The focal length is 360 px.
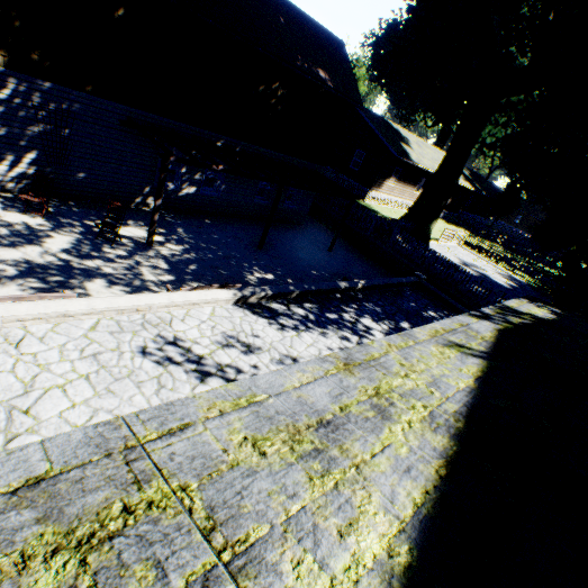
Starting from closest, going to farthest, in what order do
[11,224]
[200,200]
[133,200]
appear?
[11,224], [133,200], [200,200]

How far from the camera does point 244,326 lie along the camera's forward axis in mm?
8541

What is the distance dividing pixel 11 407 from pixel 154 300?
3.15 meters

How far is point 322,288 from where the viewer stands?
450 inches

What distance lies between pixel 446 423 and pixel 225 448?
1702 millimetres

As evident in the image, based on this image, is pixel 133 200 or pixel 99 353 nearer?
pixel 99 353

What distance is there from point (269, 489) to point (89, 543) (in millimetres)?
761

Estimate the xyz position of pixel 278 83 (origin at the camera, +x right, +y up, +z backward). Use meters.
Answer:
(-0.61, 8.80, -15.57)

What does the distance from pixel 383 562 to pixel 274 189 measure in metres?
18.4

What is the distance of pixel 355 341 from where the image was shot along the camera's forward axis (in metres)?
9.88

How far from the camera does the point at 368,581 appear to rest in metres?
1.42

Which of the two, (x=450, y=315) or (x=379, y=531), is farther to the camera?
(x=450, y=315)

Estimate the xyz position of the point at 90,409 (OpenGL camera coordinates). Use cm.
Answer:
(-294, -169, -532)

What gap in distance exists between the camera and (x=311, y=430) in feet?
7.38

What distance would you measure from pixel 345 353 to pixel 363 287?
33.0 ft

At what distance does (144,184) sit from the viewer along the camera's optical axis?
14.5 meters

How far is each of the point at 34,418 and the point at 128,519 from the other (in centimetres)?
448

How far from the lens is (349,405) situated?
260 cm

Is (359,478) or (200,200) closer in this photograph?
(359,478)

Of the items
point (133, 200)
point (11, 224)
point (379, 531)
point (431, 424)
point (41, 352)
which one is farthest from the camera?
point (133, 200)

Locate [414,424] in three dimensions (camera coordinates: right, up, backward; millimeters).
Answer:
(884, -956, -2547)

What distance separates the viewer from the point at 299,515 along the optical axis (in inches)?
65.1

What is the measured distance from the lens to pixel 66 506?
58.4 inches
